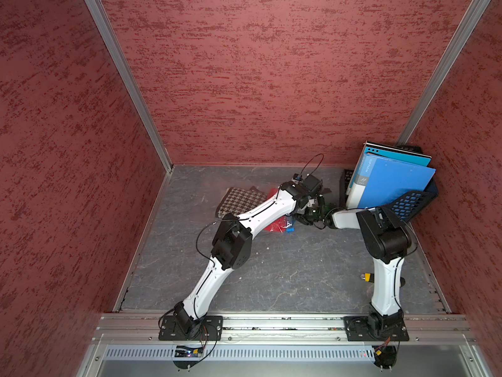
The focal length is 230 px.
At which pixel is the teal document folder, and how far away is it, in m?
(370, 149), 0.876 m
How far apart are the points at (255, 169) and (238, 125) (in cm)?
26.2
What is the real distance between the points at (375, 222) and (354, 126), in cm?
62.1
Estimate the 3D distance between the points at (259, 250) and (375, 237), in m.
0.498
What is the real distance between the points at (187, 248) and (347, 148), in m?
0.891
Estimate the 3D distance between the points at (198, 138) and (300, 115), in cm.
50.7
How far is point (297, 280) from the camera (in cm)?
85.9
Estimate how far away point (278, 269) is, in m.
0.886
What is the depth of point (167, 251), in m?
0.932
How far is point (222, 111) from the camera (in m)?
1.009
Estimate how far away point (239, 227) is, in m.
0.599
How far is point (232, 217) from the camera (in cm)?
58.9
